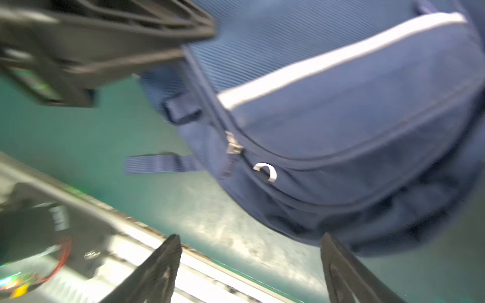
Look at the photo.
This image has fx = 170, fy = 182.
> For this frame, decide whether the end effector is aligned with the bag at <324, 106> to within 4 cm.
No.
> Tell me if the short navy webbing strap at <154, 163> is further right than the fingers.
No.
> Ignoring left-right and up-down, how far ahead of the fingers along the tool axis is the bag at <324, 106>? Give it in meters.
0.039 m.
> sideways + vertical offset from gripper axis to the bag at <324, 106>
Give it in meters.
Right: 0.047 m, then up: 0.062 m.
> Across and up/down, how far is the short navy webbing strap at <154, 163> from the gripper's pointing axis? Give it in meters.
Left: 0.143 m, then down: 0.054 m.
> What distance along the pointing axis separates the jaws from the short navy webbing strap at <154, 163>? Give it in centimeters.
16.7 cm.
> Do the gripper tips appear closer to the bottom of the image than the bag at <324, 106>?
Yes.
